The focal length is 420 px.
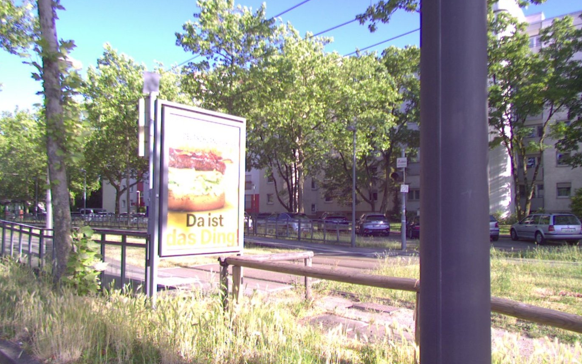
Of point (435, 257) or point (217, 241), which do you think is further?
point (435, 257)

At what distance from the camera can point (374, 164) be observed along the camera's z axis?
49003mm

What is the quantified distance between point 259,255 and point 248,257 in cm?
21

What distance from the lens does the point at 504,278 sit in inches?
300

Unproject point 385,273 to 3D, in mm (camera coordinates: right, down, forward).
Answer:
(2019, 1914, 9003)

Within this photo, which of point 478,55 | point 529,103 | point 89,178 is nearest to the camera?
point 478,55

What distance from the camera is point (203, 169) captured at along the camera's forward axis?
5885 mm

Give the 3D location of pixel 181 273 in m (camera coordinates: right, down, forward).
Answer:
(-2.50, 2.03, 9.60)

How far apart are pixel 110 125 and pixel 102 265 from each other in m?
26.4

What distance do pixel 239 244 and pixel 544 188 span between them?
40012mm

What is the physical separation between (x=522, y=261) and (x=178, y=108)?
29.5 ft

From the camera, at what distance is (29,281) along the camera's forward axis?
7.76 metres

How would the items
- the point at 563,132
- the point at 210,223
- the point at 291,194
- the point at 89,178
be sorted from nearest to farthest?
the point at 210,223 → the point at 563,132 → the point at 291,194 → the point at 89,178

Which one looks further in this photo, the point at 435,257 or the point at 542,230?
the point at 542,230

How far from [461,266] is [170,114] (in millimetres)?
8208

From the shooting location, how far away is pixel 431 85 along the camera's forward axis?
212cm

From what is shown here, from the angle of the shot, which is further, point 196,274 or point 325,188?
point 325,188

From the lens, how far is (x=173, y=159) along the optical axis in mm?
5522

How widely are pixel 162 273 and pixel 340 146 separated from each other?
23724mm

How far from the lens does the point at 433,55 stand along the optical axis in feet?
6.78

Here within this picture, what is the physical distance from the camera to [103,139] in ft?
106

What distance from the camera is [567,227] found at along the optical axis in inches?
730

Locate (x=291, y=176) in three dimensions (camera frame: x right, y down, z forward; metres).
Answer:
(0.00, -0.51, 45.40)
